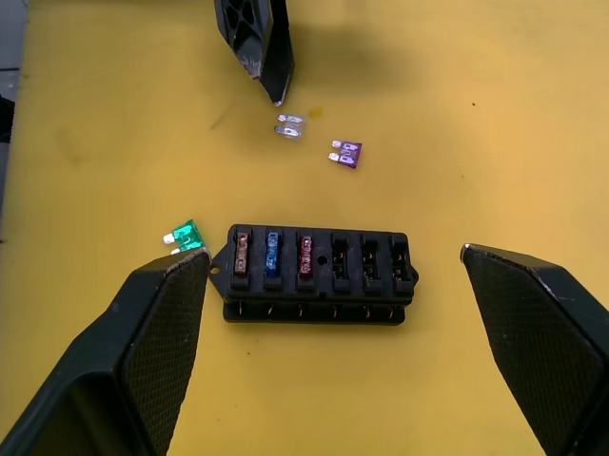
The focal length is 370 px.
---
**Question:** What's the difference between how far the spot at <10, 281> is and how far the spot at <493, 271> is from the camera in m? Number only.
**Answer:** 0.089

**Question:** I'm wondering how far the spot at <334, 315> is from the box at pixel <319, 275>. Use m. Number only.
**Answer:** 0.024

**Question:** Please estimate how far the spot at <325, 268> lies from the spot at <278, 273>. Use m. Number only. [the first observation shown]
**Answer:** 0.022

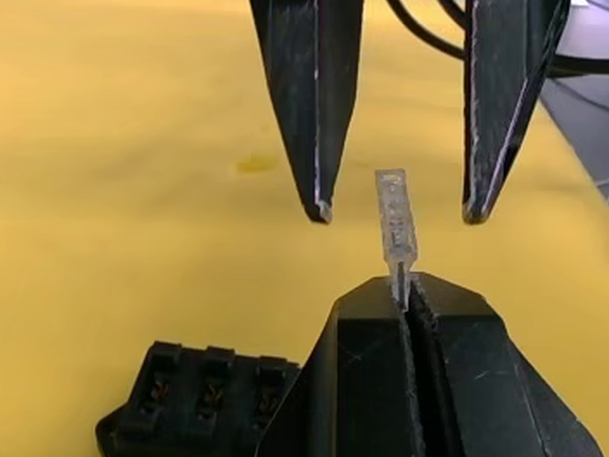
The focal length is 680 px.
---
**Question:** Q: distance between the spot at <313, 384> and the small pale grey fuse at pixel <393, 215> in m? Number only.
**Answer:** 0.032

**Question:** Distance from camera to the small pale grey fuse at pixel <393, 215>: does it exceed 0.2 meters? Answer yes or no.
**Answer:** No.

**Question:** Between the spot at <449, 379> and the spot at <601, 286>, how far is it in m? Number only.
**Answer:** 0.217

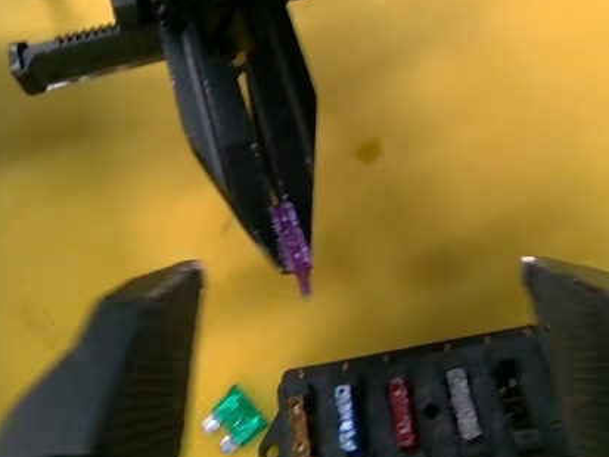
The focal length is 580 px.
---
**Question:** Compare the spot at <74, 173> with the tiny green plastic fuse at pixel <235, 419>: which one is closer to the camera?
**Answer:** tiny green plastic fuse at pixel <235, 419>

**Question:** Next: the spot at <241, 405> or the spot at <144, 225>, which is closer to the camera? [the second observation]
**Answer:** spot at <241, 405>

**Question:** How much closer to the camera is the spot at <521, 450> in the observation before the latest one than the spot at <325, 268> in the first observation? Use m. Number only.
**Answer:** 0.113

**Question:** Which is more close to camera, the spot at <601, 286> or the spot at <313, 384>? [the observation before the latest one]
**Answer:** spot at <313, 384>

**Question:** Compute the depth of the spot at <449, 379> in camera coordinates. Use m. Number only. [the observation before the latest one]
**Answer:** 0.067

